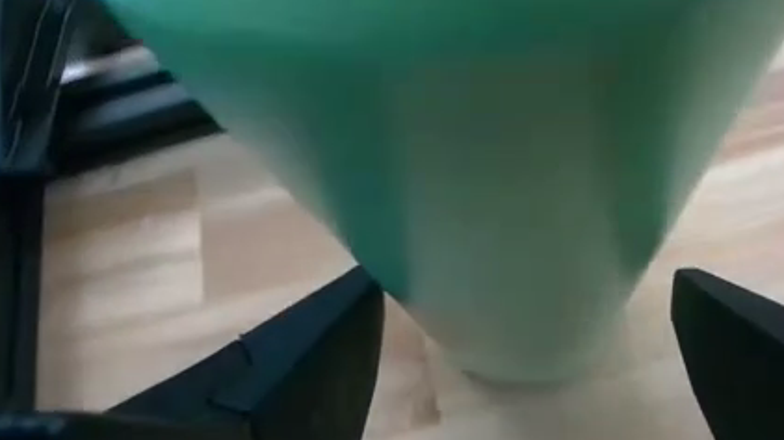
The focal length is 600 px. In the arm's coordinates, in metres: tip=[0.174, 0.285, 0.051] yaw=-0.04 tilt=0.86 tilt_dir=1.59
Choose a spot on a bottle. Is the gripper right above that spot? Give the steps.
Bottle: pixel (489, 88)
Spot straight below the gripper: (531, 290)
Error right in the image ≈ -0.002 m
Error up in the image ≈ -0.013 m, after correcting for the viewing angle (in raw pixels, the point is above the landing spot)
Image right, in the arm's axes = (cos(yaw), sin(yaw)) = (cos(-0.04), sin(-0.04)) = (0.999, -0.040)
Image up, in the arm's axes = (-sin(yaw), cos(yaw)) = (0.040, 0.999)
Move = error right × image right + error up × image up = -0.002 × (0.999, -0.040) + (-0.013) × (0.040, 0.999) = (-0.003, -0.013) m
New position = tip + move = (0.174, 0.285) + (-0.003, -0.013) = (0.171, 0.272) m
Distance to move = √((-0.003)² + (-0.013)²) = 0.013 m
Lined up (within 0.02 m)? 0.013 < 0.02, so yes
